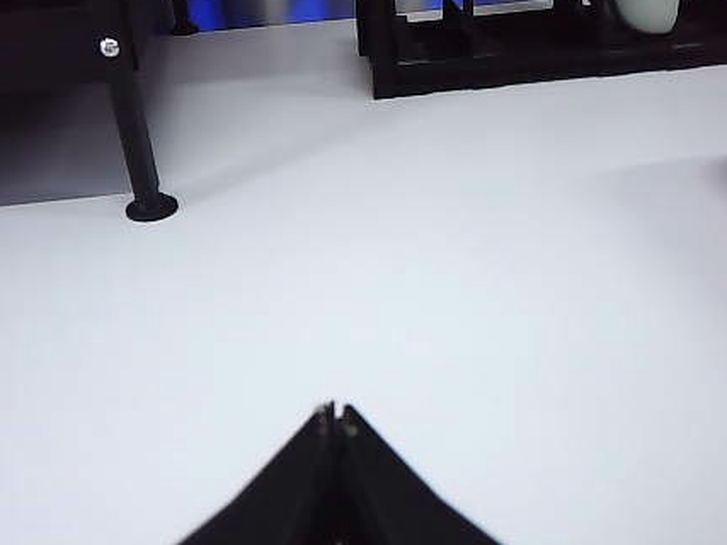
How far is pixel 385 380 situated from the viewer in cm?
29.9

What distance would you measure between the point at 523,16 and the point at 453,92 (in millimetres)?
130

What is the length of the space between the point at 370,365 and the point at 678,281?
144 mm

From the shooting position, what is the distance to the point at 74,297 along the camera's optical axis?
0.36 metres

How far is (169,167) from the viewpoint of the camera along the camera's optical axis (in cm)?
47.2

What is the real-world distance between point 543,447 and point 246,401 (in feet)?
0.36

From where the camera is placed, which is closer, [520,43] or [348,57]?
[520,43]

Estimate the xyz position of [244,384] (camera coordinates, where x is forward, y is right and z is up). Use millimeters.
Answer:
(301, -47, -44)

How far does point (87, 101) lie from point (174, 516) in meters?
0.42

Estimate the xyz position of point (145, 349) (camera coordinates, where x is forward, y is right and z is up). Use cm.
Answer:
(32.1, -9.1, -3.3)

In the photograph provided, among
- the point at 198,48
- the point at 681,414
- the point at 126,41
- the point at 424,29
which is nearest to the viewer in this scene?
the point at 681,414

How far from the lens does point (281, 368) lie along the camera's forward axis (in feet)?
1.01

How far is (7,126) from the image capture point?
541mm

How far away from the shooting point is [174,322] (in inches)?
13.26

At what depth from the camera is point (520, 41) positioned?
0.58 metres

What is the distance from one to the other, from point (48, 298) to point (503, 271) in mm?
212

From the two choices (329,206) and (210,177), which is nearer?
(329,206)

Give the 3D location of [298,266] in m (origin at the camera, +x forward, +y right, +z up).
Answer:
(0.370, -0.031, 0.003)

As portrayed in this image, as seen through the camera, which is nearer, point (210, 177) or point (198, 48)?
point (210, 177)

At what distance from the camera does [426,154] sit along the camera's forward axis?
0.47 m

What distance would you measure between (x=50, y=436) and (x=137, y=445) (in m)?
0.03

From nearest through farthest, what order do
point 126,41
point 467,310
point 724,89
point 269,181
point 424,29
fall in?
point 467,310
point 126,41
point 269,181
point 724,89
point 424,29

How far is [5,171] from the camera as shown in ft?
1.57
